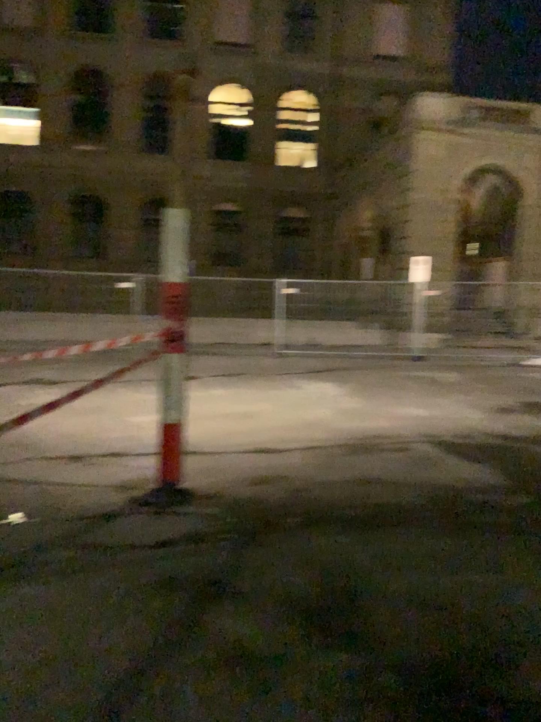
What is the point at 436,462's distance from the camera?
4.96 meters

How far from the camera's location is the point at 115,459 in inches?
195

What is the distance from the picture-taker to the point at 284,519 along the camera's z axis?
12.5 feet

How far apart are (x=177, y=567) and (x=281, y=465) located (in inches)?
78.0

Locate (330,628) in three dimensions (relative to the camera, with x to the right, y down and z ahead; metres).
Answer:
(0.25, 1.15, 2.51)

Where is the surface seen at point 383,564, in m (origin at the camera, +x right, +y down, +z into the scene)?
(0.59, 1.10, 3.13)

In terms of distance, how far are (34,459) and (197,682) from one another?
3.15 m

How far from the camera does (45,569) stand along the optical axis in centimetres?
302

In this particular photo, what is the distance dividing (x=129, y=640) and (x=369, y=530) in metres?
1.67

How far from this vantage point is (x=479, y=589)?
286cm

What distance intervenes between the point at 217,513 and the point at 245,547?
0.59 metres

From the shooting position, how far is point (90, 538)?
11.2ft

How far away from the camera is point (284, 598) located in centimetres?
277

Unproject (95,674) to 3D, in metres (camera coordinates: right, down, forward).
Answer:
(-0.63, 1.17, 2.19)

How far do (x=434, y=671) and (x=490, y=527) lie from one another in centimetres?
163

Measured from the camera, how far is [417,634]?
8.09ft

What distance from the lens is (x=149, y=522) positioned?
3.69m
